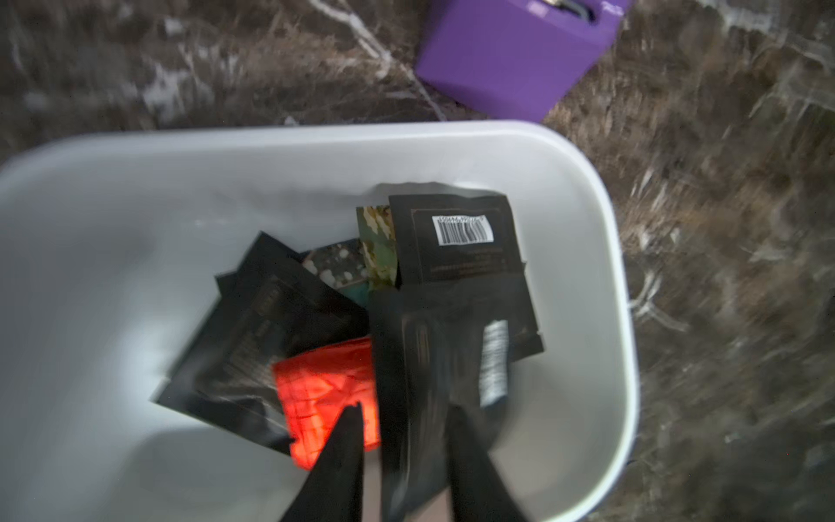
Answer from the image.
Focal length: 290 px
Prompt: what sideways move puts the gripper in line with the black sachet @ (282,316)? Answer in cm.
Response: About 6.2 centimetres left, I think.

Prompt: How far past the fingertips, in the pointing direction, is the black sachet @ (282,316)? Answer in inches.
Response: Estimated 2.1 inches.

